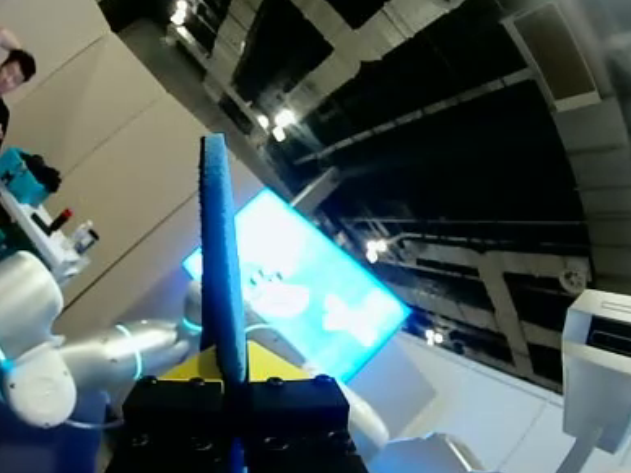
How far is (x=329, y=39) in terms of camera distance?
13.455ft

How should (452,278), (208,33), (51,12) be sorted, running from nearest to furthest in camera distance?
(51,12), (208,33), (452,278)

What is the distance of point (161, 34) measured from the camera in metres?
5.765

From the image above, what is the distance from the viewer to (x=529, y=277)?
4.764 meters

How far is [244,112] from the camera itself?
6.426 meters

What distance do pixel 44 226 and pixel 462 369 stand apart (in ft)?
9.986

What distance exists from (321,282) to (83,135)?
1865 millimetres

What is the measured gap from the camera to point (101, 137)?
1.957m

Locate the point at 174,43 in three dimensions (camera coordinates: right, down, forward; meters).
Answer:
(-2.763, -4.040, 5.887)

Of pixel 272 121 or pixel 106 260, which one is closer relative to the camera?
pixel 106 260

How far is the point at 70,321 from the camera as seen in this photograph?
1736mm

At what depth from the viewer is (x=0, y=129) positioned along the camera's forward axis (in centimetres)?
118.0

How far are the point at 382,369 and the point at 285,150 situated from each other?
521.6cm

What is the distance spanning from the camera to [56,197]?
1.797 m

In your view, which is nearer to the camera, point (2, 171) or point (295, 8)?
point (2, 171)

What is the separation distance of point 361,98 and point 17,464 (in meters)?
5.118

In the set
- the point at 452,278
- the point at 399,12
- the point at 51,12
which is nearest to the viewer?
the point at 51,12

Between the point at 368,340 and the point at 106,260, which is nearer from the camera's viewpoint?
the point at 368,340

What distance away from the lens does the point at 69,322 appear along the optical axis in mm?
1731

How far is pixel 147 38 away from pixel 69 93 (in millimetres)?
5070

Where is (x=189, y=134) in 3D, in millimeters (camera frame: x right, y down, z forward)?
(-848, -703, 2166)

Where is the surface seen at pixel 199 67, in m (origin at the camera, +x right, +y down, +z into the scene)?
(-2.288, -3.511, 6.203)

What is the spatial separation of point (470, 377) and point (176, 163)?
270.0cm
